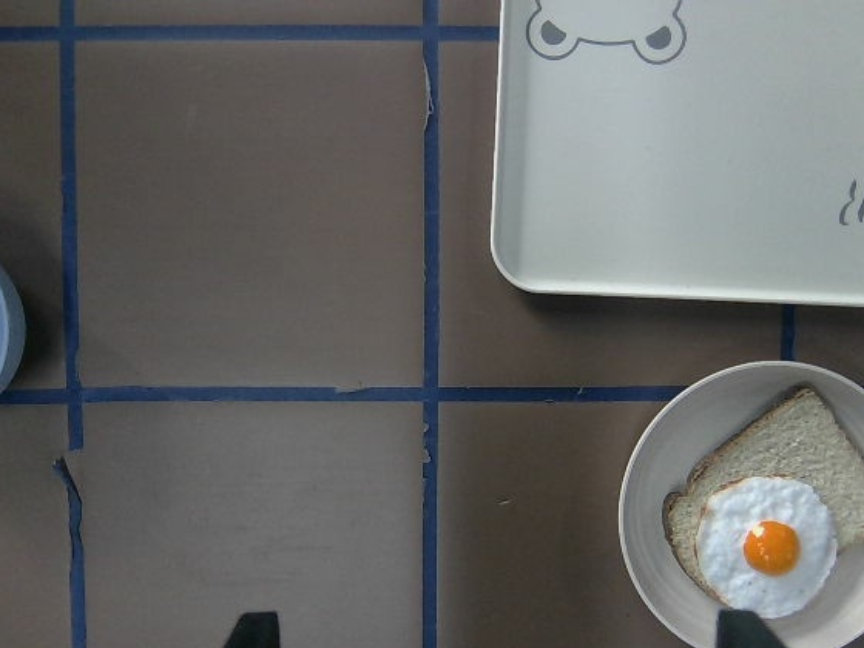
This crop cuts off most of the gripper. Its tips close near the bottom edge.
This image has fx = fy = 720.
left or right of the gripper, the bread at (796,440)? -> right
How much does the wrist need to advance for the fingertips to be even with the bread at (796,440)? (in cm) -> 30.4
